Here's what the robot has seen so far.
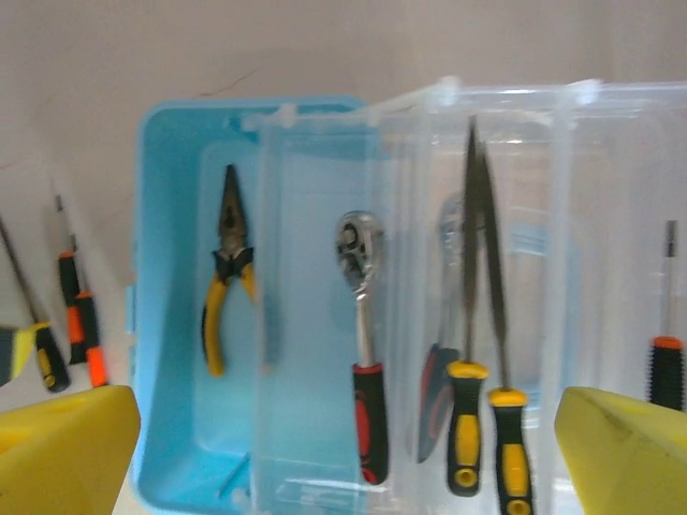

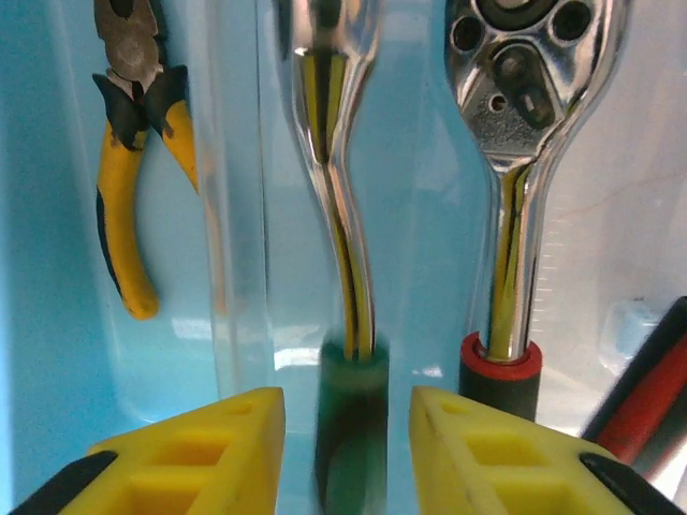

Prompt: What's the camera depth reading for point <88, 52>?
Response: 15.1 cm

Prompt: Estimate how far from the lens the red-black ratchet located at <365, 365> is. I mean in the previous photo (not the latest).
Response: 22.9 cm

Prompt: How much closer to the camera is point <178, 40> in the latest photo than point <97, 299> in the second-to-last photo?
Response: 20.6 cm

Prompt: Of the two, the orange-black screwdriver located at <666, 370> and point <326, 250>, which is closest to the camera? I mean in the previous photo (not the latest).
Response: the orange-black screwdriver located at <666, 370>

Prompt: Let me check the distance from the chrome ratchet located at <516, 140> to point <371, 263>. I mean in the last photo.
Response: 10.6 cm

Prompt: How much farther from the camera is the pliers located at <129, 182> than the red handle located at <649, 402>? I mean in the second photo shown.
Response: 7.2 cm

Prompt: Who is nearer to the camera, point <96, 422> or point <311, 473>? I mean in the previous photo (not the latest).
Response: point <96, 422>

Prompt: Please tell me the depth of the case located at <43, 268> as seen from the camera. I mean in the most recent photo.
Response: 15.4 cm

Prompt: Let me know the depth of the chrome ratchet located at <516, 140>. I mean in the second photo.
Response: 7.4 cm

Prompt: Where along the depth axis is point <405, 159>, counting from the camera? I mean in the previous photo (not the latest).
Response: 23.6 cm

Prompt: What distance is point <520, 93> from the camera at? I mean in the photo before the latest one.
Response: 29.4 cm

